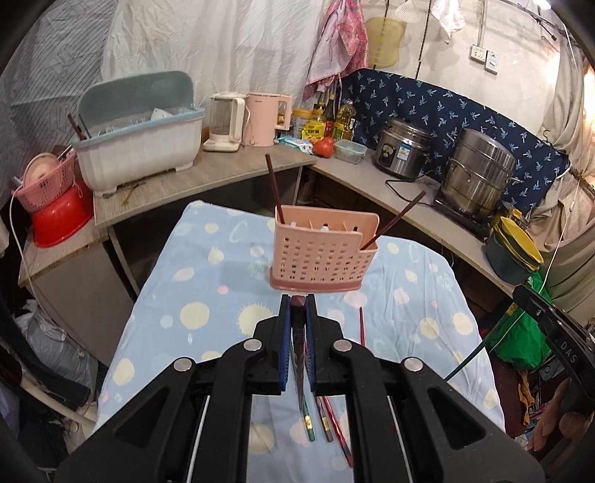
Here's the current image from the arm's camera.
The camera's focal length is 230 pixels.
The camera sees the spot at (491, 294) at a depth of 64.4 centimeters.
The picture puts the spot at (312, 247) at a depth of 36.8 centimeters.
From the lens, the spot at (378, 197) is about 77.3 centimeters away.
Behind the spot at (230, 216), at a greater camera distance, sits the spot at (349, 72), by 57.1 centimeters.
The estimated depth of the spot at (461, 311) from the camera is 42.3 centimeters.
